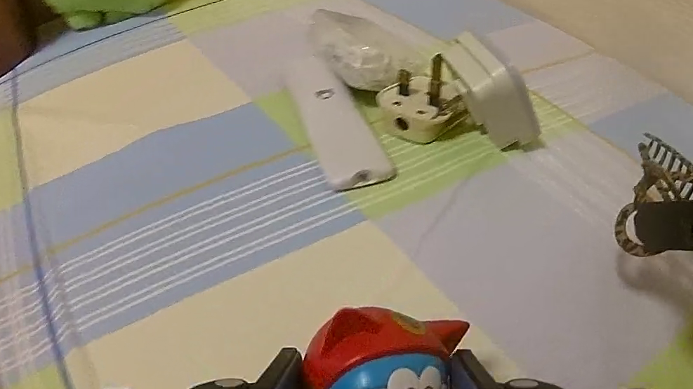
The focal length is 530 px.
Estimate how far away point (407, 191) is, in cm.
28.8
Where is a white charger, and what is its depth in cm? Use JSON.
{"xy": [498, 87], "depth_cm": 27.3}
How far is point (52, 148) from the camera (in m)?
0.325
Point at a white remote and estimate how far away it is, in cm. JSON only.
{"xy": [338, 136], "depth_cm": 30.8}
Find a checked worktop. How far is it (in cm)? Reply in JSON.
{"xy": [147, 222], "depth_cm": 27.3}
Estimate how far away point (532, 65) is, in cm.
39.5
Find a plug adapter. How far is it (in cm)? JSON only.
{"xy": [418, 115], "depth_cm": 30.8}
